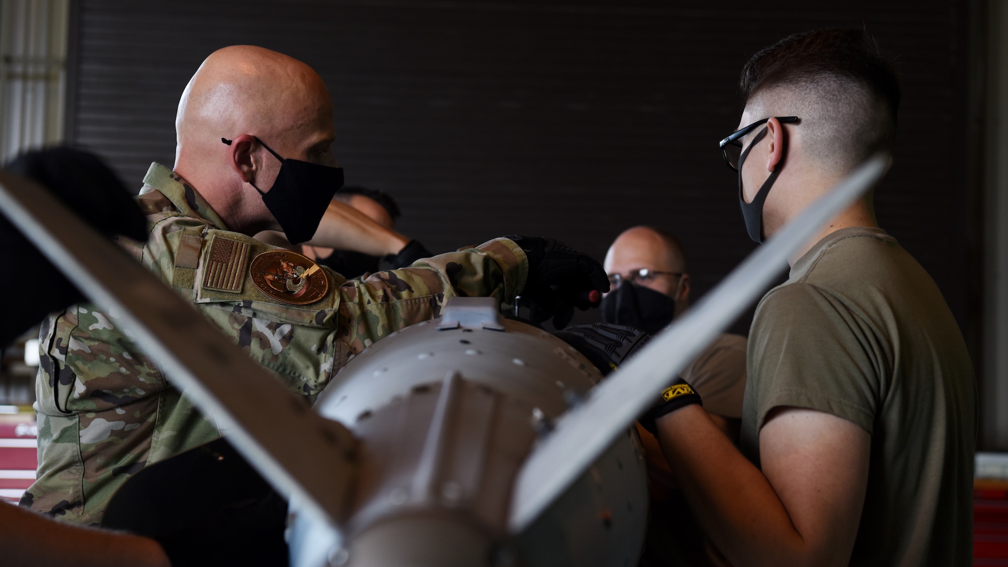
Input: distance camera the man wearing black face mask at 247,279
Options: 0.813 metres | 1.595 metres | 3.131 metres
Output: 1.595 metres
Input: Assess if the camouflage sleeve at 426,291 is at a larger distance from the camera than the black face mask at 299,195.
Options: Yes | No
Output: No
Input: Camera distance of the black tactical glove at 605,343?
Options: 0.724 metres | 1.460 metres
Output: 1.460 metres
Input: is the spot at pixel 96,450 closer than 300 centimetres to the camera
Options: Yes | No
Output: Yes
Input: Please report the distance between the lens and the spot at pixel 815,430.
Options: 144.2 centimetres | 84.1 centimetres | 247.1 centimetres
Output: 144.2 centimetres
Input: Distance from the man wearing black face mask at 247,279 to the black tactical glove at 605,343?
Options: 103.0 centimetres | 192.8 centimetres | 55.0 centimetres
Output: 55.0 centimetres
